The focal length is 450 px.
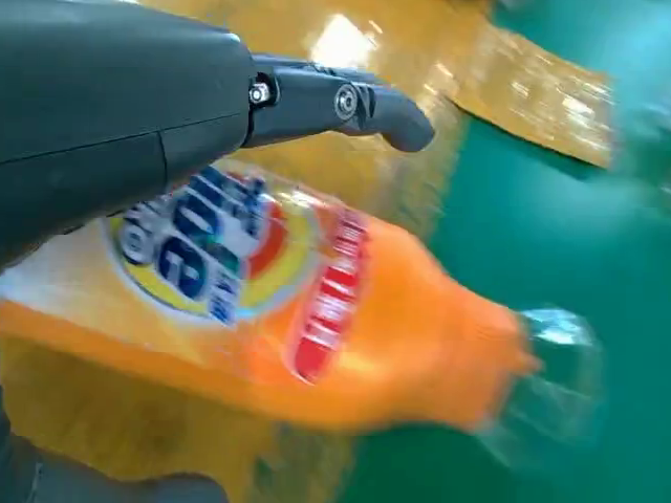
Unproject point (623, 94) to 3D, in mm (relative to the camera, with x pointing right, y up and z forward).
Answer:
(208, 114, 341)

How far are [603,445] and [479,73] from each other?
9.22 inches

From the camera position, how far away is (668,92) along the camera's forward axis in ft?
1.168

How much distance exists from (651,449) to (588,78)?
0.260m

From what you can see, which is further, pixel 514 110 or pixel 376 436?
pixel 514 110

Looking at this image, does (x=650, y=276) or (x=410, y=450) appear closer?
(x=410, y=450)

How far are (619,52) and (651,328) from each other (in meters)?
0.253

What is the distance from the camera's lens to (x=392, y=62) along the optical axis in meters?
0.296

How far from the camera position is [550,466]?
0.593ft

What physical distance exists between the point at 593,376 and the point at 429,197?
11.3 cm

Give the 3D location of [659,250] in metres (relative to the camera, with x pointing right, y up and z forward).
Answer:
(0.180, 0.000, 0.262)

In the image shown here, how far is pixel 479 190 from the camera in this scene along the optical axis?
0.255 m

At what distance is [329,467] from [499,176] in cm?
18.4

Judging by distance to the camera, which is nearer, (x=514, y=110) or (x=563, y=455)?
(x=563, y=455)

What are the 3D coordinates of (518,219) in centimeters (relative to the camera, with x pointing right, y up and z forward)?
(9.8, 1.7, 25.0)

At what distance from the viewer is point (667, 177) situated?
0.299 metres

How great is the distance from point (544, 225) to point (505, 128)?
7.3cm

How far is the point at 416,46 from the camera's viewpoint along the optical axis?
31.0 centimetres

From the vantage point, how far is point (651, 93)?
35.1 centimetres

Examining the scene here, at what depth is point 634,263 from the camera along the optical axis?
0.252 metres

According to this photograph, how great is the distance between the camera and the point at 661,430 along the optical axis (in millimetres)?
201
